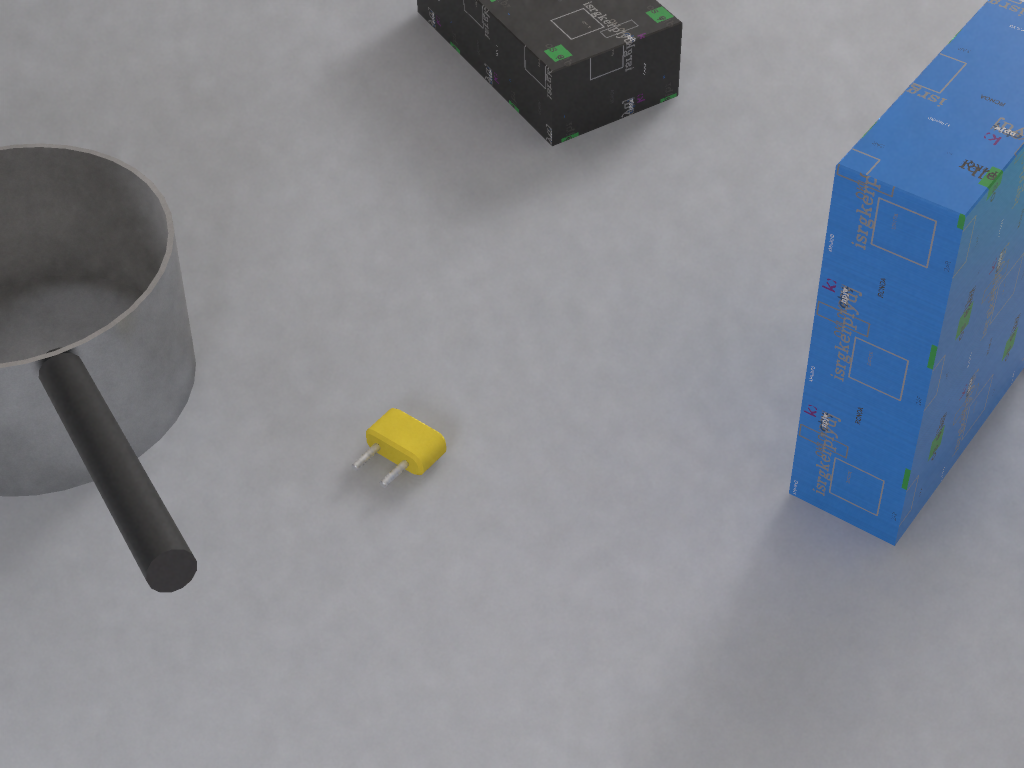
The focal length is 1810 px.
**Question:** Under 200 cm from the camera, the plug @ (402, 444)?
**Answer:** Yes

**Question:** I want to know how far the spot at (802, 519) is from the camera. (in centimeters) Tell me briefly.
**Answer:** Roughly 90.5 cm from the viewpoint.

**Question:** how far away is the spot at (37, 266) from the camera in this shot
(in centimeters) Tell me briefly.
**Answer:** Somewhere near 102.6 cm.

